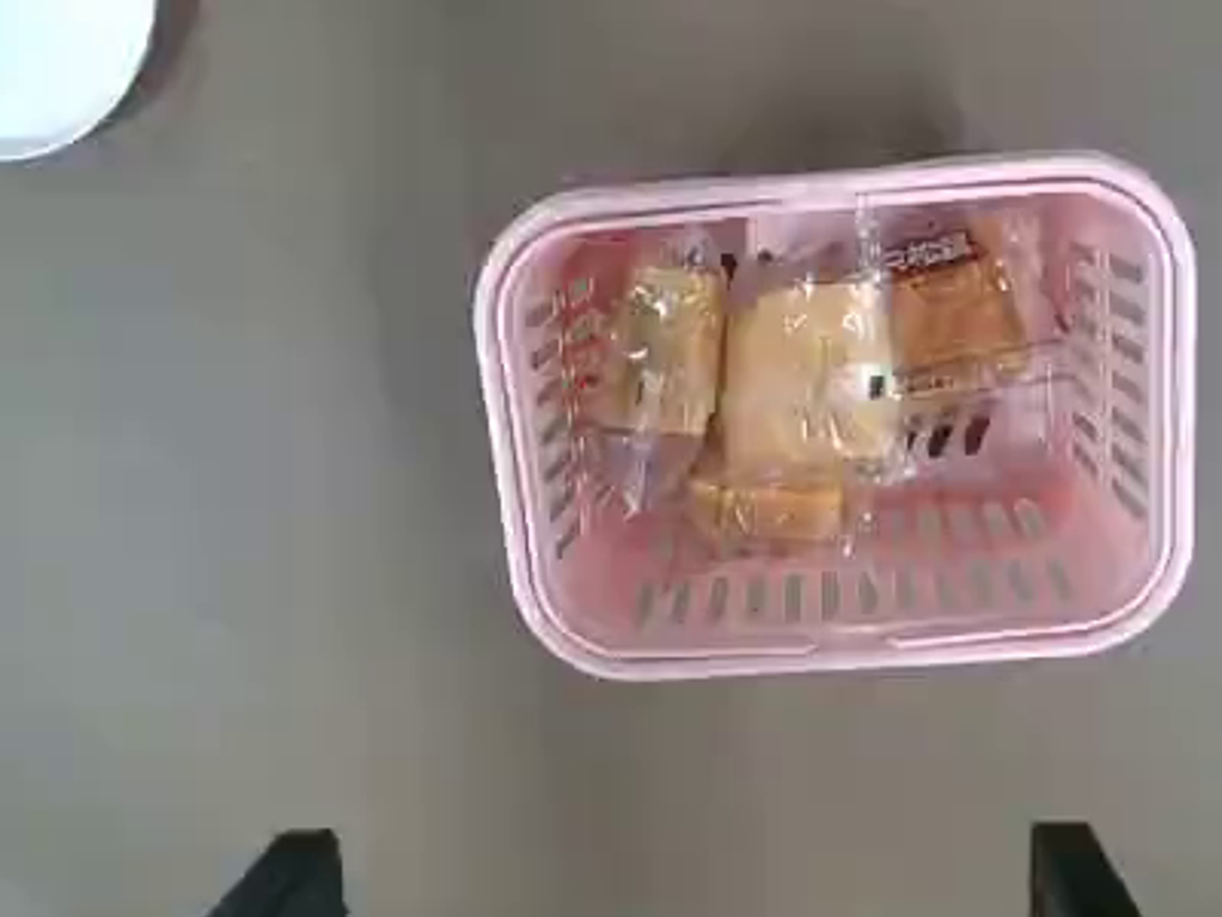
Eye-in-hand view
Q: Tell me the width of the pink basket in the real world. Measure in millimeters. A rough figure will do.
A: 273
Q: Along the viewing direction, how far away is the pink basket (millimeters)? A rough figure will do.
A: 555
